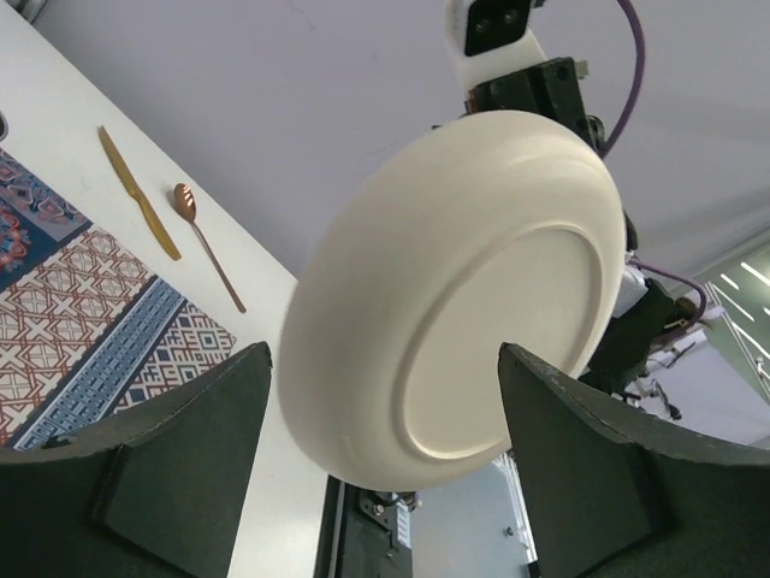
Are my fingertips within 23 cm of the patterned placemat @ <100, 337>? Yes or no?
no
